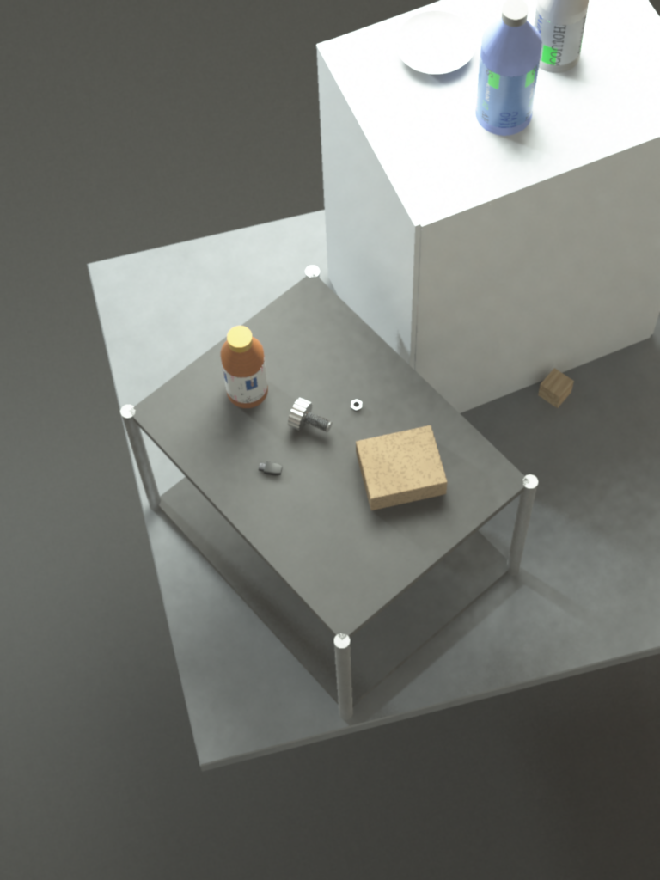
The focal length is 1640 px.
Please give distance of the plug at (271, 468) from the box at (400, 467).
A. 0.16 meters
B. 0.30 meters

A

Say the depth of the block at (555, 388).
A. 4.65 meters
B. 2.39 meters
C. 9.07 meters

B

Give me the depth of the bottle at (508, 71).
A. 6.36 meters
B. 3.44 meters
C. 1.01 meters
D. 1.86 meters

D

What's the length of the vector from the block at (555, 388) to the bottle at (508, 71)?
A. 0.64 meters
B. 0.21 meters
C. 0.37 meters
D. 0.12 meters

A

Tell me how far into the scene the plug at (271, 468) sits, measured from the camera.
A. 3.65 meters
B. 2.05 meters
C. 1.15 meters
D. 6.52 meters

B

the box at (400, 467) further than 1 meter from cam
A. No
B. Yes

B

